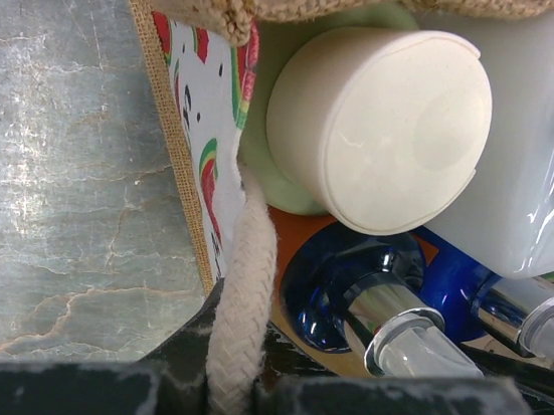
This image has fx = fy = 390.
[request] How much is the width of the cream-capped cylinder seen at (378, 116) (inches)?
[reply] 2.1 inches
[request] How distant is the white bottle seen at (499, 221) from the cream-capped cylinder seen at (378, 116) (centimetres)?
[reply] 5.9 centimetres
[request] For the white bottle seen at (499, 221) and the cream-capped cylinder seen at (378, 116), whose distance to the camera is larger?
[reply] the white bottle
